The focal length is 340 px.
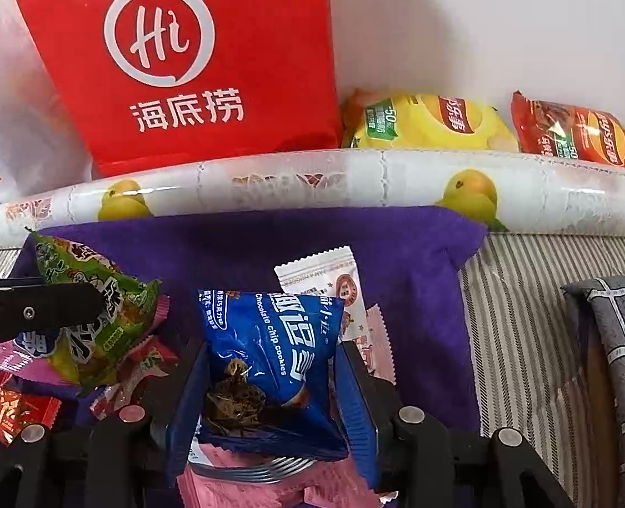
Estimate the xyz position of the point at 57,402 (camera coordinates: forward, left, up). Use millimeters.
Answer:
(157, 159, -95)

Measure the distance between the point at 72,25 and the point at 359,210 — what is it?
249 millimetres

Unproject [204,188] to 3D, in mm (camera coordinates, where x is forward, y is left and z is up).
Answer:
(219, 72, 45)

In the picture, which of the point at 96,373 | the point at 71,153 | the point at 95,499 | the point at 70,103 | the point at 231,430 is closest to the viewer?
the point at 95,499

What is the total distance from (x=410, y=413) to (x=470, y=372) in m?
0.087

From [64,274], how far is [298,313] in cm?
10.8

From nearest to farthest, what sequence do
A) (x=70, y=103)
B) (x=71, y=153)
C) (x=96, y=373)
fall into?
(x=96, y=373)
(x=70, y=103)
(x=71, y=153)

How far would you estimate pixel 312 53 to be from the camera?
19.5 centimetres

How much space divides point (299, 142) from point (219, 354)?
0.184m

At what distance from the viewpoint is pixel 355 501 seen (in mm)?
113

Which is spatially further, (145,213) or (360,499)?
(145,213)

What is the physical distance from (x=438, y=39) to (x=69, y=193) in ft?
1.205

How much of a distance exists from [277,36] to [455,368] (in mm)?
215

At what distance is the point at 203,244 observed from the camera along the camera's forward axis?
0.756 feet

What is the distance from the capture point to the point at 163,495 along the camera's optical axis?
0.128 m

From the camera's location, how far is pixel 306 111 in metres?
0.228

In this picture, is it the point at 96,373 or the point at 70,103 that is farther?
the point at 70,103

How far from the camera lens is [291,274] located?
0.133m

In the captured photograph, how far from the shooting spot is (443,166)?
20.9 centimetres

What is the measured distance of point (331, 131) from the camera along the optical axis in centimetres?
24.5

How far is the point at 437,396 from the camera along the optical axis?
0.483 ft

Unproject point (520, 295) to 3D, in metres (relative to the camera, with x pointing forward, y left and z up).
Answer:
(0.211, -0.149, -0.028)
